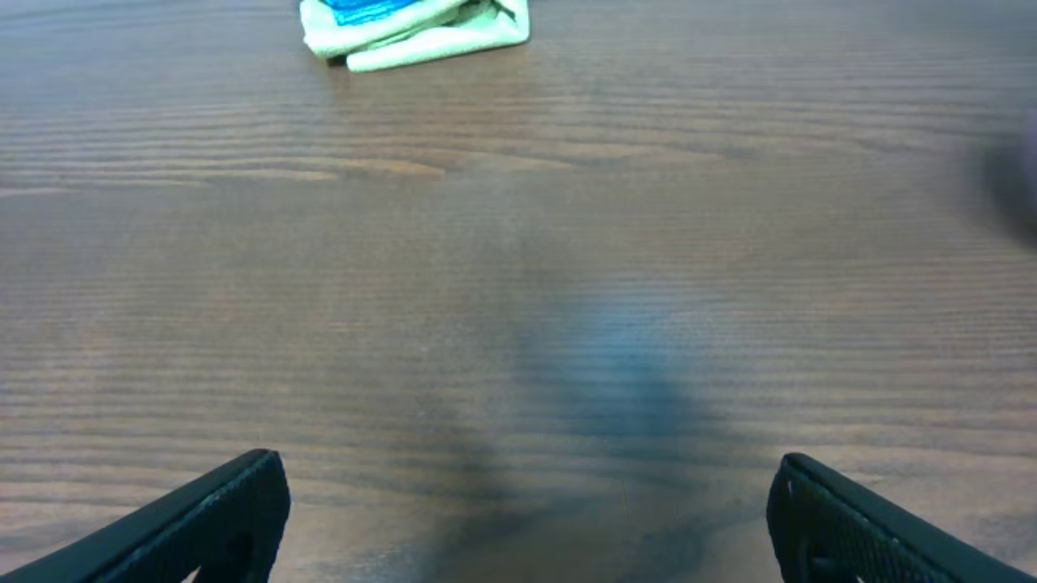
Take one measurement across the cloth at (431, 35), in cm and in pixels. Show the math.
Real size ≈ 15.1 cm
Edges: (305, 35), (529, 35)
Apparent size = 529 − 305 = 224 px
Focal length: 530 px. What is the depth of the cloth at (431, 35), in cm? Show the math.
Distance from the camera = focal length × real size / apparent size = 530 × 15.1 / 224 = 35.7 cm
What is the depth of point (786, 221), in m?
0.27
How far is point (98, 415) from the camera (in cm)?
22.1
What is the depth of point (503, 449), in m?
0.21
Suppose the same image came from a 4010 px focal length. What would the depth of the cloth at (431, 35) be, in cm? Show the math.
Distance from the camera = focal length × real size / apparent size = 4010 × 15.1 / 224 = 270.3 cm
